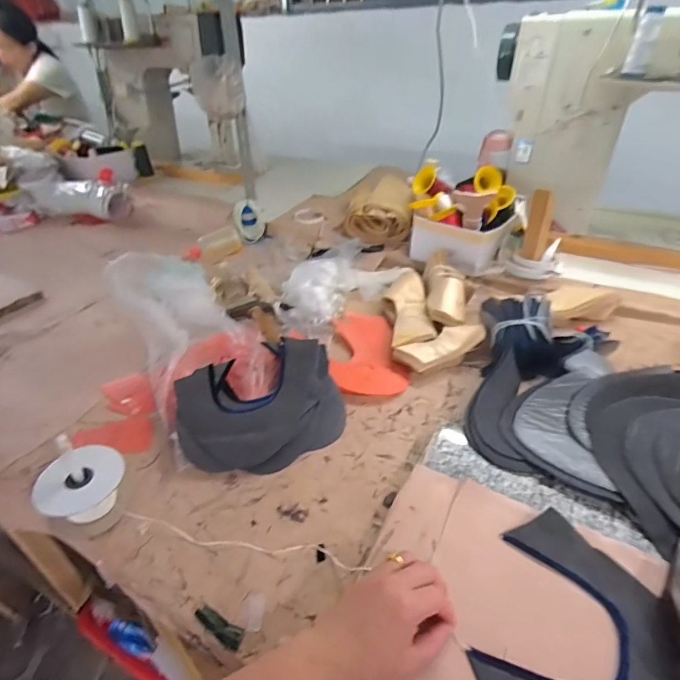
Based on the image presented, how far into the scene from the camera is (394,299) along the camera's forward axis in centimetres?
80.4

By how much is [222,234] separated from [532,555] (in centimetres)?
89.8

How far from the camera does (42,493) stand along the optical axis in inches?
18.81

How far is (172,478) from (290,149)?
1.52 metres

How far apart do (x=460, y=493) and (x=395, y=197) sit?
0.72 metres

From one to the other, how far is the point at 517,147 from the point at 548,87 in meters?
0.12

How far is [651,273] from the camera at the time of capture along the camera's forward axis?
91.9cm

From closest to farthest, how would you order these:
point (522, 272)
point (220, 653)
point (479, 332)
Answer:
1. point (220, 653)
2. point (479, 332)
3. point (522, 272)

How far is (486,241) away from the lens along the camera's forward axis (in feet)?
2.77

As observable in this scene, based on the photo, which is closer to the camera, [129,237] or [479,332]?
[479,332]

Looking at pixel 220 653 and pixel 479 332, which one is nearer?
pixel 220 653

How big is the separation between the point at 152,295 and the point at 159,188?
2.366 feet

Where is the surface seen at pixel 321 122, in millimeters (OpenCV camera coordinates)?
(-73, -857, 1718)

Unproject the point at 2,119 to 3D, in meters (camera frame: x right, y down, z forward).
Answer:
(-0.997, -0.650, 1.291)

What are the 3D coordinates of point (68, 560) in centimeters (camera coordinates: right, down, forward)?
(-52.2, 42.2, 83.8)

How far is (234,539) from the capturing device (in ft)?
1.60

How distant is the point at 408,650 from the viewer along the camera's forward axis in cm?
35.9

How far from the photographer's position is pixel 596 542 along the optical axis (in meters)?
0.45

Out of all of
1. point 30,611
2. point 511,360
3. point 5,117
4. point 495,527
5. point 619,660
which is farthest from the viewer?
point 5,117

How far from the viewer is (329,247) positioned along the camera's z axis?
1.02 meters

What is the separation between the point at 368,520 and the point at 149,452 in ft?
1.00

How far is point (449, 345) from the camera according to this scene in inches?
27.52

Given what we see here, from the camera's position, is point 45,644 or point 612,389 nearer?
point 612,389
